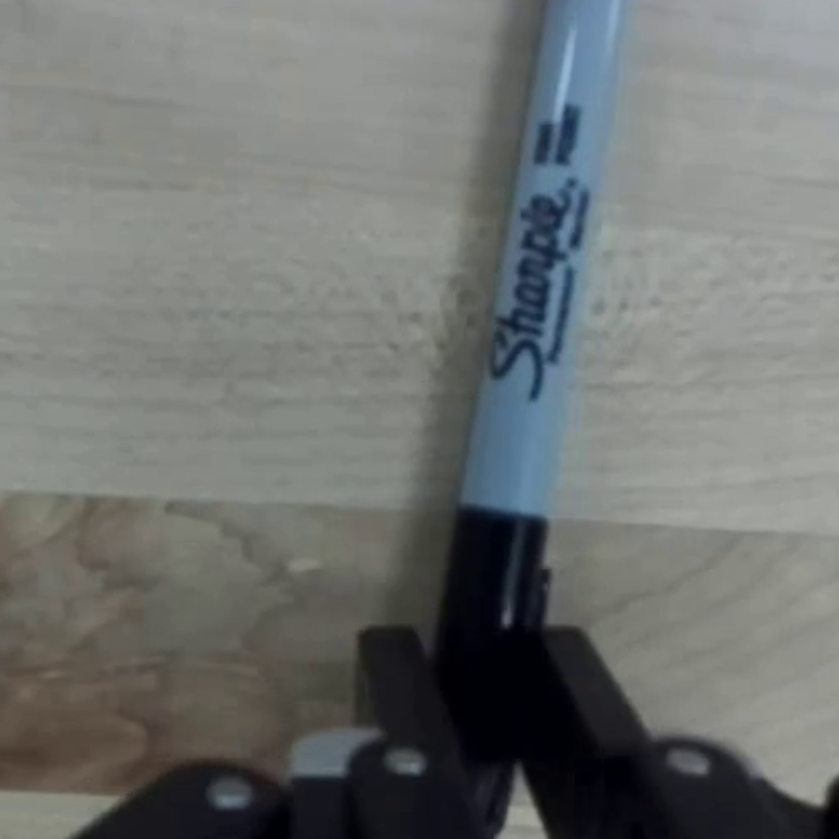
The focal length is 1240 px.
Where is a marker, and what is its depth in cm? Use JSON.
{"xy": [494, 602], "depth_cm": 16.8}
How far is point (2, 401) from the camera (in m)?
0.169
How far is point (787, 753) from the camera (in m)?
0.187
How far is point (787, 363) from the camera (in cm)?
18.0
